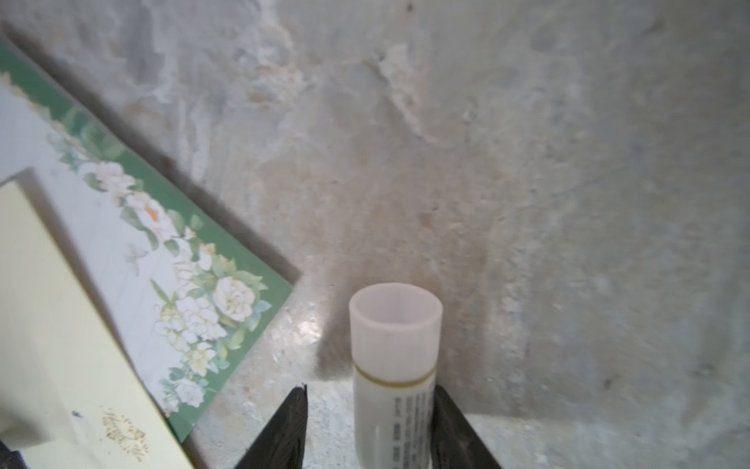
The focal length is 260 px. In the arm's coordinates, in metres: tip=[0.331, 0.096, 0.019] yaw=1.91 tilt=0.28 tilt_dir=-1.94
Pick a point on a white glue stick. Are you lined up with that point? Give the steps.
White glue stick: pixel (397, 442)
Where the gripper would land: (359, 403)
Offset right in the picture ≈ 0.014 m
Offset up in the picture ≈ 0.001 m
Picture right, in the arm's axes = (cos(yaw), sin(yaw)) = (cos(1.91), sin(1.91)) = (-0.333, 0.943)
Picture up, in the arm's axes = (-sin(yaw), cos(yaw)) = (-0.943, -0.333)
Move = offset right × picture right + offset up × picture up = 0.014 × (-0.333, 0.943) + 0.001 × (-0.943, -0.333) = (-0.006, 0.013) m
Target = tip + move = (0.331, 0.096) + (-0.006, 0.013) = (0.325, 0.109) m
Length of the move = √((-0.006)² + 0.013²) = 0.014 m
Lined up (within 0.02 m)? 0.014 < 0.02, so yes
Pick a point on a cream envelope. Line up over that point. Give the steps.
Cream envelope: pixel (82, 417)
Where the gripper would land: (359, 403)
Offset right in the picture ≈ -0.147 m
Offset up in the picture ≈ -0.038 m
Picture right, in the arm's axes = (cos(yaw), sin(yaw)) = (cos(1.91), sin(1.91)) = (-0.333, 0.943)
Picture up, in the arm's axes = (-sin(yaw), cos(yaw)) = (-0.943, -0.333)
Move = offset right × picture right + offset up × picture up = -0.147 × (-0.333, 0.943) + (-0.038) × (-0.943, -0.333) = (0.085, -0.126) m
Target = tip + move = (0.331, 0.096) + (0.085, -0.126) = (0.416, -0.030) m
Length of the move = √(0.085² + (-0.126)²) = 0.152 m
Lined up before the move (within 0.02 m)? 0.152 ≥ 0.02, so no
